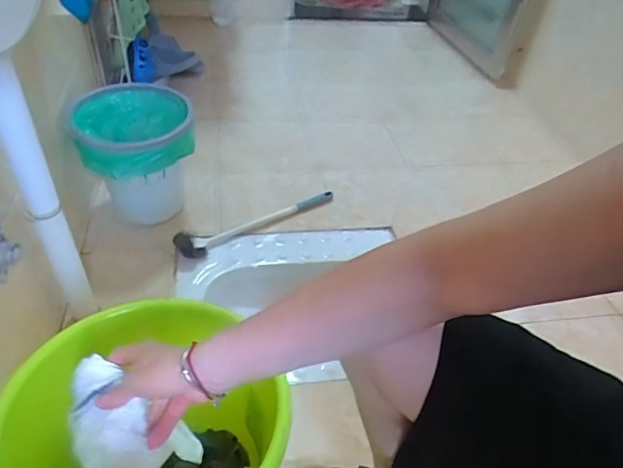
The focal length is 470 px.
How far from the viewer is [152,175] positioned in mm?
1057

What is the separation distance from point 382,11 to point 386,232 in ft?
5.127

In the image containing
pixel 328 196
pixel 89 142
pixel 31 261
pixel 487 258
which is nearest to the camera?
pixel 487 258

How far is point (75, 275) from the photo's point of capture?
33.77 inches

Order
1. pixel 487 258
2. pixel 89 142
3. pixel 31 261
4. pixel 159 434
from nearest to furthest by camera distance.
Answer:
pixel 487 258 < pixel 159 434 < pixel 31 261 < pixel 89 142

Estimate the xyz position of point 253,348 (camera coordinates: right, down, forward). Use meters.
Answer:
(-0.051, 0.099, 0.407)

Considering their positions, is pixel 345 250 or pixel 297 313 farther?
pixel 345 250

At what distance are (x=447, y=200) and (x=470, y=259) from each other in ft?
4.173

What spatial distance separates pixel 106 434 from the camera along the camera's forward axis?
0.456 meters

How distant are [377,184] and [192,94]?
732 millimetres

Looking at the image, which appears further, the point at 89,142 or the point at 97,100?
the point at 97,100

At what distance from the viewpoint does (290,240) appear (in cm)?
116.6

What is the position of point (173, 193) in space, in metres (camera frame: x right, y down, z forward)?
(-0.346, -0.103, 1.175)

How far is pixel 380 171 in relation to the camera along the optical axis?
4.857 feet

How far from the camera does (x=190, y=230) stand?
4.050 feet

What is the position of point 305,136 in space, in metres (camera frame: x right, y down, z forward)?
(-0.019, -0.318, 1.531)

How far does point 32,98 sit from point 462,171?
1.193 meters

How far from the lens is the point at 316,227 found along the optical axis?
4.107 ft

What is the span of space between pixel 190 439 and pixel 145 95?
2.706 feet

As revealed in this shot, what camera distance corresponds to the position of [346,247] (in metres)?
1.187

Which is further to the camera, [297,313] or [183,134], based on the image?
[183,134]

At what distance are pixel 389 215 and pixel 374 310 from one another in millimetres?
946

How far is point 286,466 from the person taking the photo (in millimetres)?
772
